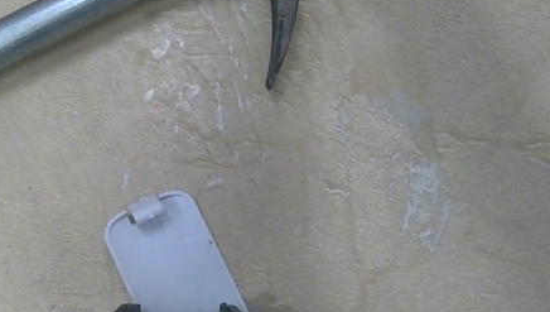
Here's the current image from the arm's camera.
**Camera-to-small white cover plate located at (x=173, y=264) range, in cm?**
15

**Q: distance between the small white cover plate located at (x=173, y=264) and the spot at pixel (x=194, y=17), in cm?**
7

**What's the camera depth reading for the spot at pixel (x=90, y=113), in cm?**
15

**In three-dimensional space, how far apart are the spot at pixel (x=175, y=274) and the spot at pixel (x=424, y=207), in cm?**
7

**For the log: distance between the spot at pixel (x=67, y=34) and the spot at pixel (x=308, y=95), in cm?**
7

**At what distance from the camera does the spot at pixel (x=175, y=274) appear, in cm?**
15

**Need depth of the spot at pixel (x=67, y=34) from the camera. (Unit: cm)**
15

